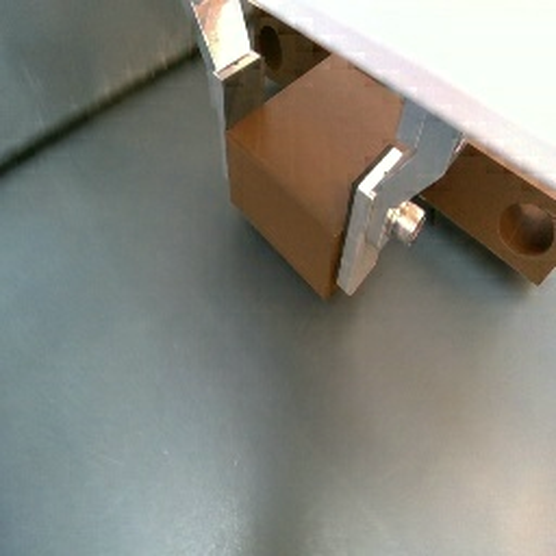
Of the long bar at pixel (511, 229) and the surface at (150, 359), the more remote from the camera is the long bar at pixel (511, 229).
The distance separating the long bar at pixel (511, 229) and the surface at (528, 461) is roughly 8.3 centimeters.
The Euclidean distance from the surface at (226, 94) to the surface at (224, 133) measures 1.4 centimeters.
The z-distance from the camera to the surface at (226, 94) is 14.8 centimeters.
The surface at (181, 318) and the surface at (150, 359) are 1.8 centimeters apart.
